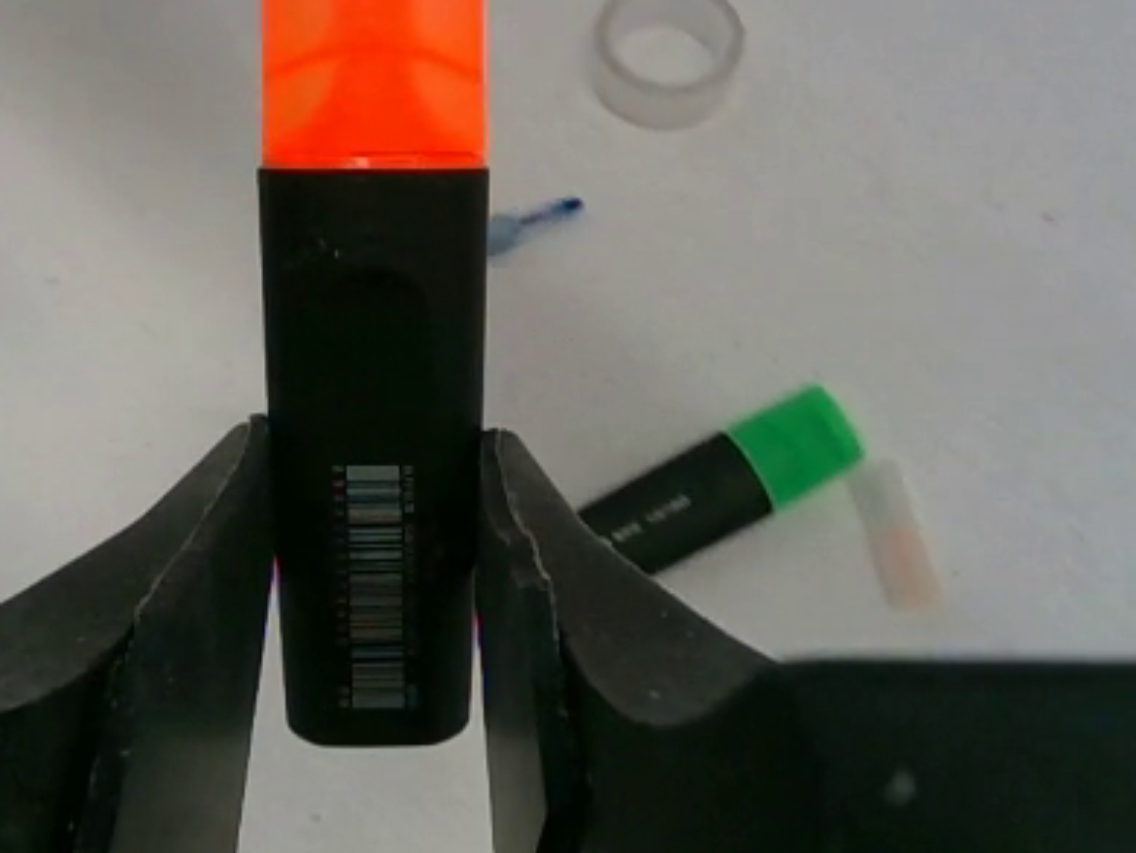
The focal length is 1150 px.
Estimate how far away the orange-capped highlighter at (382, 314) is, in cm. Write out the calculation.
Physical span ≈ 2.5 cm
Edge pixels: (266, 314), (482, 314)
Span in the image = 482 − 266 = 216 px
Distance from the camera = focal length × physical span / span in the image = 1150 × 2.5 / 216 = 13.3 cm
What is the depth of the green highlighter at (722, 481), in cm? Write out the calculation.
Physical span ≈ 2.5 cm
Edge pixels: (702, 443), (746, 526)
Span in the image = √((746 − 702)² + (526 − 443)²) = 94 px
Distance from the camera = focal length × physical span / span in the image = 1150 × 2.5 / 94 = 30.6 cm
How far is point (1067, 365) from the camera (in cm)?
34.0
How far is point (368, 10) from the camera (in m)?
0.127
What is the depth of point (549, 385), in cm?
34.6
